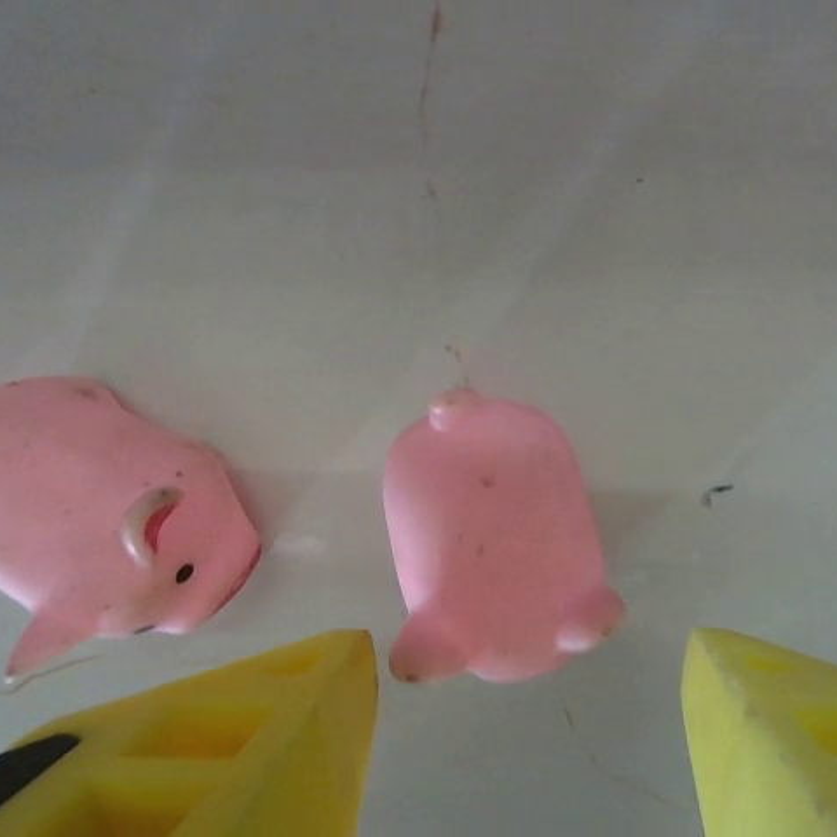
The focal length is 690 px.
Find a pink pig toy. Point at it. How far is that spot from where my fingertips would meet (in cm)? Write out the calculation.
Where the fingertips would meet: at (531, 663), depth ≈ 9.4 cm
Pink pig toy: at (108, 523), depth ≈ 9.2 cm
Ahead = object depth - fingertip depth = 9.2 - 9.4 = -0.2 cm
Right of the fingertips ≈ -5.7 cm
Down from the fingertips ≈ -1.9 cm
Straight-line distance = sqrt(ahead^2 + right^2 + down^2) = sqrt((-0.2)^2 + (-5.7)^2 + (-1.9)^2) = 6.0 cm
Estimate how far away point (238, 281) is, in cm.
10.7
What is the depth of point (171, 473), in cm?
9.8
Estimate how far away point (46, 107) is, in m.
0.100
